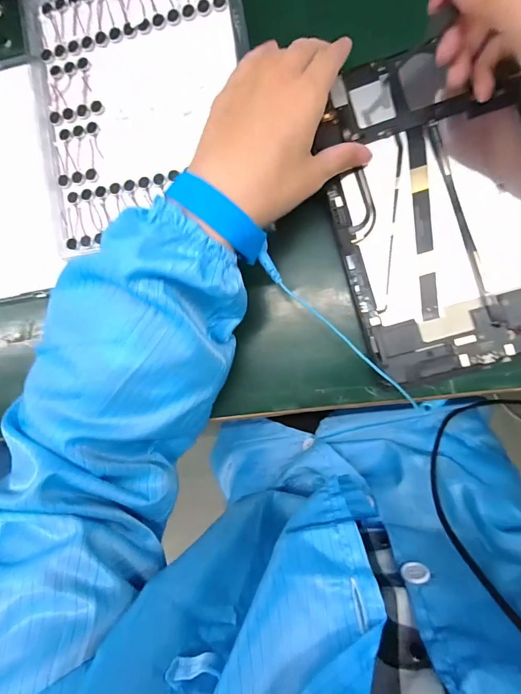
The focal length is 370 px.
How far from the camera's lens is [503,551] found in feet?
0.902

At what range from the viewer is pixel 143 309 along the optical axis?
0.214 metres

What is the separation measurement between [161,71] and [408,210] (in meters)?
0.212

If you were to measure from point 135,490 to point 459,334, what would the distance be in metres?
0.260

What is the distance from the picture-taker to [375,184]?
0.892 ft

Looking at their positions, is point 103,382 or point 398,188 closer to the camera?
point 103,382

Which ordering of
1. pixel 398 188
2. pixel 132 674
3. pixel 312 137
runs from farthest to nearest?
1. pixel 398 188
2. pixel 312 137
3. pixel 132 674

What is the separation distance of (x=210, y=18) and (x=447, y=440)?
459 mm

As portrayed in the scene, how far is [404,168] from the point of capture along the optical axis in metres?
0.267

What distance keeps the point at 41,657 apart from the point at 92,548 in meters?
0.051

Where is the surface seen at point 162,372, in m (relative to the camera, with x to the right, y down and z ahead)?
(-0.062, 0.016, 0.237)

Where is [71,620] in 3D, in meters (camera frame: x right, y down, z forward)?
(-0.100, 0.146, 0.201)

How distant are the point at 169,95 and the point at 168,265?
0.538 feet

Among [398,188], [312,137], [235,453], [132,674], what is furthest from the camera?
[235,453]

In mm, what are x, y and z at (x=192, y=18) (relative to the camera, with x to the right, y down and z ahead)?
(-50, -244, 267)

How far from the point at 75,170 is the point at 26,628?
0.300 metres

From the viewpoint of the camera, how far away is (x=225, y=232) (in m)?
0.211

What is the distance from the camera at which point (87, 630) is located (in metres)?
0.200

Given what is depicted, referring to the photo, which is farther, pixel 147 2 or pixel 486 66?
pixel 147 2

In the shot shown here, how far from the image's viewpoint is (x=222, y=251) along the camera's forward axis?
21.0 cm

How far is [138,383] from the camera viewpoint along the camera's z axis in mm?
235

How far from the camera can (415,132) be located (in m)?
0.267

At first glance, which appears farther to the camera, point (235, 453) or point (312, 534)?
point (235, 453)
